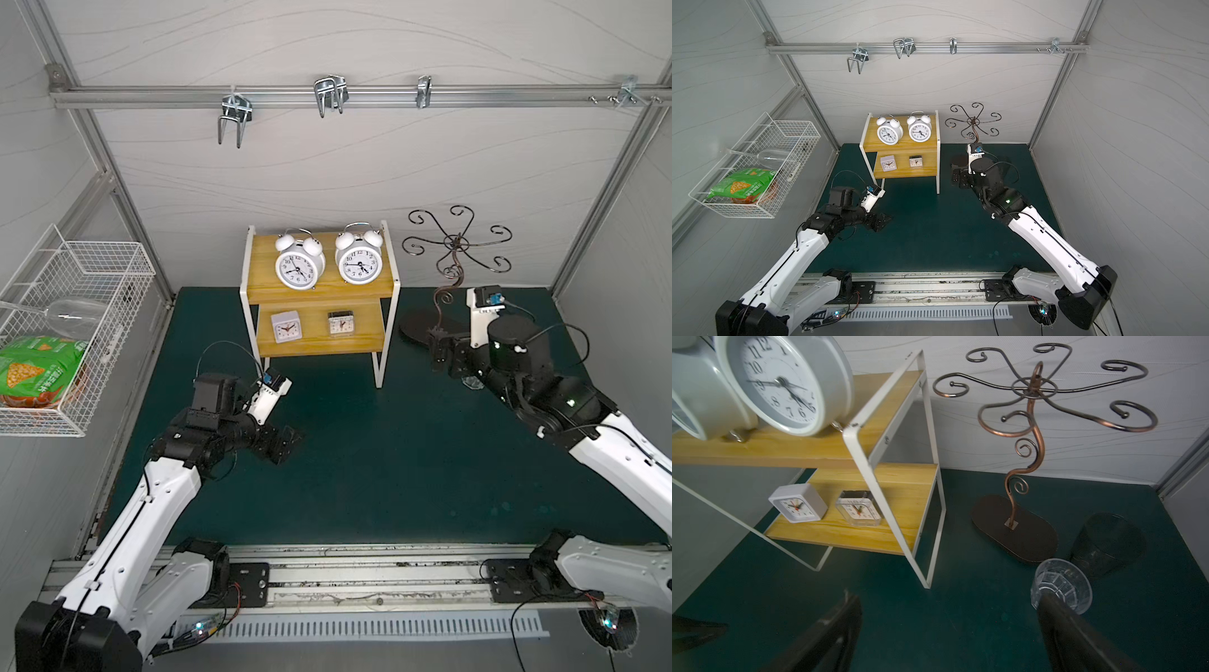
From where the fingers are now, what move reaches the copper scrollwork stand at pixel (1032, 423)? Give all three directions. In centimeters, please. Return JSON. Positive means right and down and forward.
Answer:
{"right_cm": 11.8, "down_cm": -5.9, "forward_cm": 22.2}
